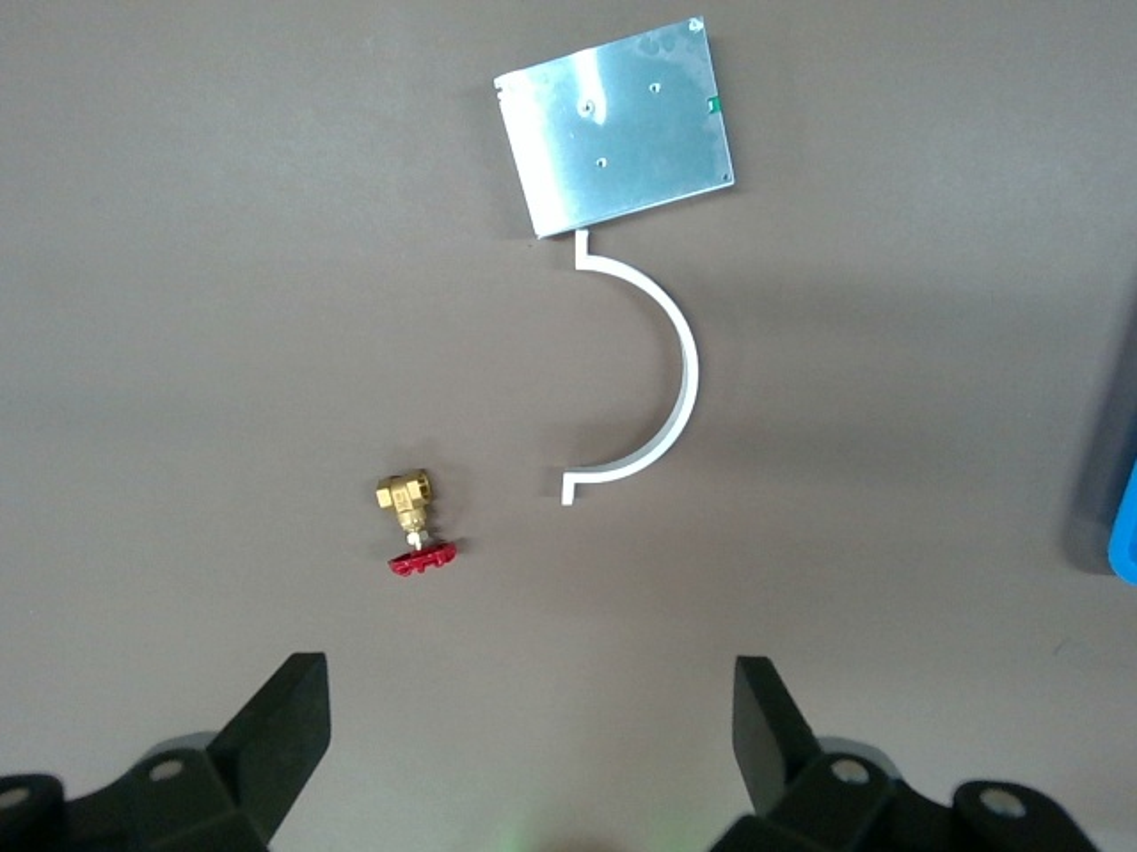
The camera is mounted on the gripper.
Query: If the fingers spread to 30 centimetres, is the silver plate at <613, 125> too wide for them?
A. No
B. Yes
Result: A
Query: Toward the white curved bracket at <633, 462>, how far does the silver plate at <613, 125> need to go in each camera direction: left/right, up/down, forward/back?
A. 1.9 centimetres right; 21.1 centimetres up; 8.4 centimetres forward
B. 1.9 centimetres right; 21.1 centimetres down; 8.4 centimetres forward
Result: B
